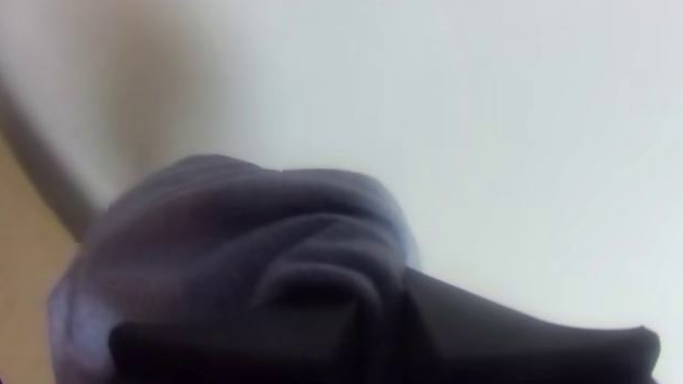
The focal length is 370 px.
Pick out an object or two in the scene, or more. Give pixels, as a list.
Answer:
- t-shirt [225,234]

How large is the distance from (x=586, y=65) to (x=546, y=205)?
15.2 cm

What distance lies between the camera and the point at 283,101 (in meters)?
0.375

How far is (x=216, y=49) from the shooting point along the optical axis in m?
0.372

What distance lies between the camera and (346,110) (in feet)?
1.192

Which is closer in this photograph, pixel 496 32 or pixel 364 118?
pixel 496 32

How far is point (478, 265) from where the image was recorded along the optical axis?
0.388 m

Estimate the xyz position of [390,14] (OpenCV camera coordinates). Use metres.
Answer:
(0.043, -0.167, 0.321)

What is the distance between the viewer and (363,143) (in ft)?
1.219

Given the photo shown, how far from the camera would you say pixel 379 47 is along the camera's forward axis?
1.099ft

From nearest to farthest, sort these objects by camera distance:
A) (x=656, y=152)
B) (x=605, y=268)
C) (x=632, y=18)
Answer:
(x=632, y=18) → (x=656, y=152) → (x=605, y=268)

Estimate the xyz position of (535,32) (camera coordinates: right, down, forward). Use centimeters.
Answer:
(17.9, -15.1, 29.3)

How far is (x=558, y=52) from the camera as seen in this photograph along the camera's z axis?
0.293m

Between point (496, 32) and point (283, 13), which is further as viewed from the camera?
point (283, 13)

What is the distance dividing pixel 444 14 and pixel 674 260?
1.356ft

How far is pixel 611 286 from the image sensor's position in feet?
1.172

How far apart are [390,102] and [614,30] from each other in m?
0.243

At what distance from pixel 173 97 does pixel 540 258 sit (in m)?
0.462
